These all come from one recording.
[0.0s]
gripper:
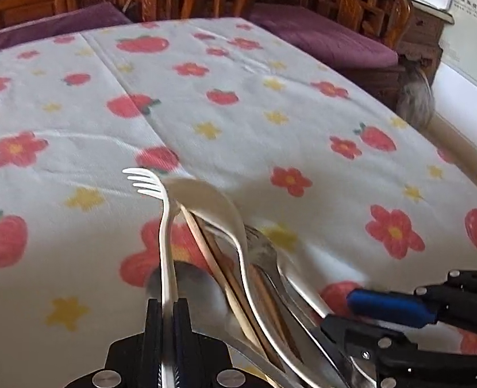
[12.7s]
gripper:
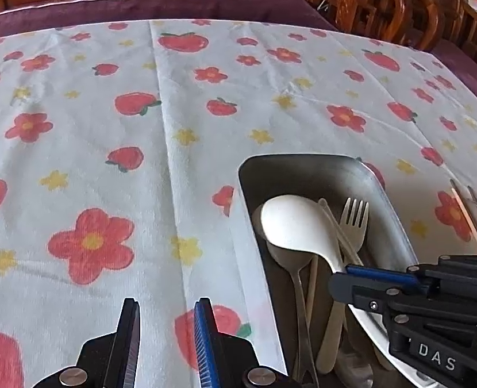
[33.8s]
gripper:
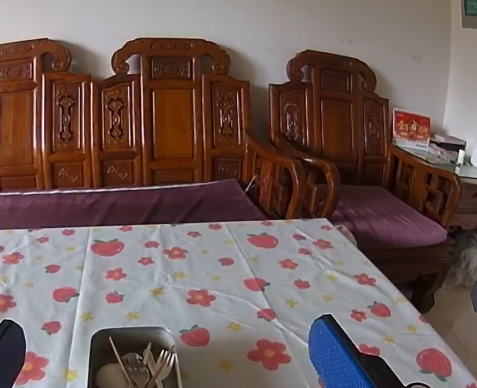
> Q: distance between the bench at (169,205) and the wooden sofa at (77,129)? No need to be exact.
about 54 cm
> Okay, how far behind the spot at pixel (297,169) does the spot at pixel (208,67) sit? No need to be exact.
about 42 cm
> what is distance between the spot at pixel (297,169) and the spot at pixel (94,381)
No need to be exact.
about 86 cm
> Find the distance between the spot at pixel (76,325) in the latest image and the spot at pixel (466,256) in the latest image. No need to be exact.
about 192 cm
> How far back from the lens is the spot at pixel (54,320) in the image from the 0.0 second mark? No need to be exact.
about 17 cm
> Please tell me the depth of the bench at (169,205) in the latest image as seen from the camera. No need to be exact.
about 130 cm
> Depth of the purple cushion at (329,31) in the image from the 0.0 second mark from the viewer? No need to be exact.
about 103 cm
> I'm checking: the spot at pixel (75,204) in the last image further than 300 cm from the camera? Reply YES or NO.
NO
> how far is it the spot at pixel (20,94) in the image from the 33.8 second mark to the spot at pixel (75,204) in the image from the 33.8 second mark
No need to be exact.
about 58 cm
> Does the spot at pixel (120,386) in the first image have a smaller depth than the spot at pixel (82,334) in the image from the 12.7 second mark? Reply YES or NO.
YES
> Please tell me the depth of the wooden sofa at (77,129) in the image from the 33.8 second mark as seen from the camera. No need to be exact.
about 139 cm
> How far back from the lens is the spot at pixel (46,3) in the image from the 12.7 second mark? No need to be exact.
about 97 cm
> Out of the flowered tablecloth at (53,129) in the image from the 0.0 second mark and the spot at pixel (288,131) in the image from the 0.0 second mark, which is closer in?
the flowered tablecloth at (53,129) in the image from the 0.0 second mark
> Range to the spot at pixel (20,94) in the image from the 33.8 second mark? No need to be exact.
about 129 cm
